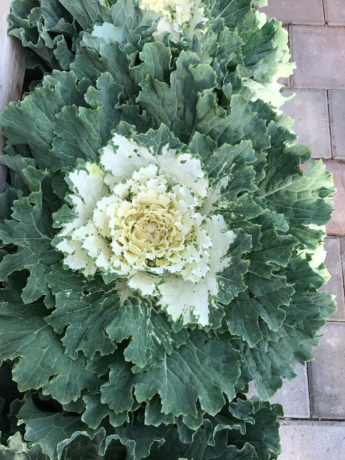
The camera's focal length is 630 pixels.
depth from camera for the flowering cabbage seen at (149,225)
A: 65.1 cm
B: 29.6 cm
A
